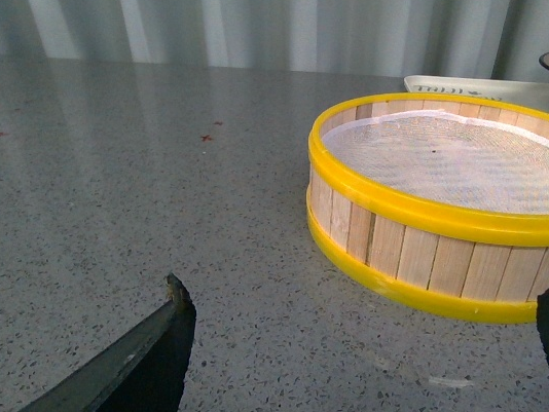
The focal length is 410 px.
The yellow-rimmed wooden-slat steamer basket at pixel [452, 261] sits 4.6 inches from the gripper's fingertips.
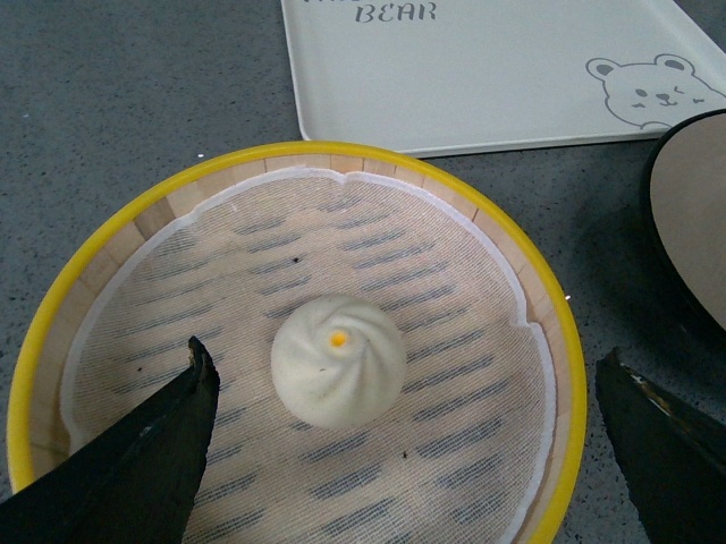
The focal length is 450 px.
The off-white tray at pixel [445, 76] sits 13.3 inches from the gripper's fingertips.
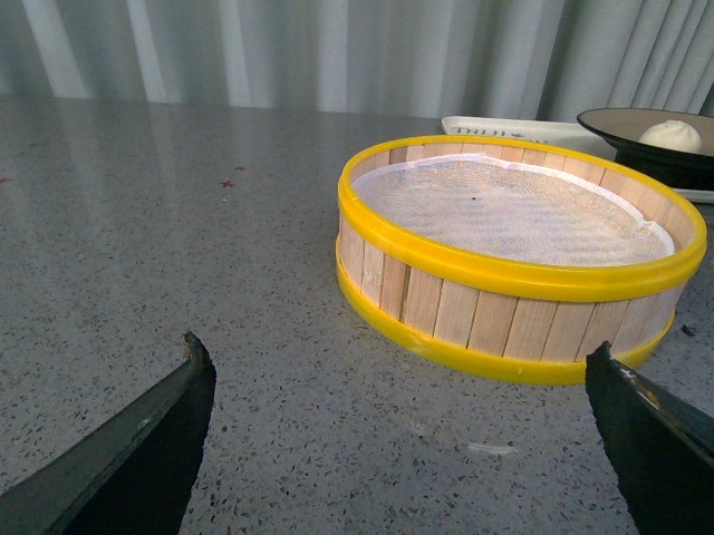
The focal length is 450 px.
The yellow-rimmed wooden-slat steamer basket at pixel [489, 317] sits 4.6 inches from the gripper's fingertips.
